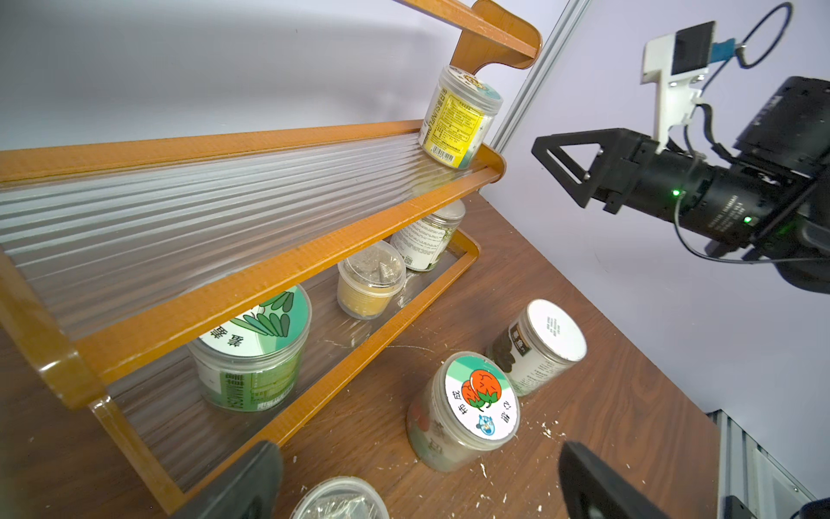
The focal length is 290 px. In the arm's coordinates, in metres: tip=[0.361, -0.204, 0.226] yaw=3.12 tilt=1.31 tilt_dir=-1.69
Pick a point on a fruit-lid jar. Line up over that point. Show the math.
Fruit-lid jar: pixel (481, 400)
Spot straight below the gripper: below the image
Error right in the image ≈ 0.110 m
Error up in the image ≈ 0.085 m
Image right, in the arm's axes = (cos(yaw), sin(yaw)) = (cos(3.12), sin(3.12)) = (-1.000, 0.022)
Image up, in the arm's axes = (-sin(yaw), cos(yaw)) = (-0.022, -1.000)
Move = error right × image right + error up × image up = 0.110 × (-1.000, 0.022) + 0.085 × (-0.022, -1.000) = (-0.112, -0.083) m
Target = tip + move = (0.361, -0.204) + (-0.112, -0.083) = (0.249, -0.287) m
Distance to move = √((-0.112)² + (-0.083)²) = 0.139 m
Lined up already (within 0.02 m)? 0.139 ≥ 0.02, so no
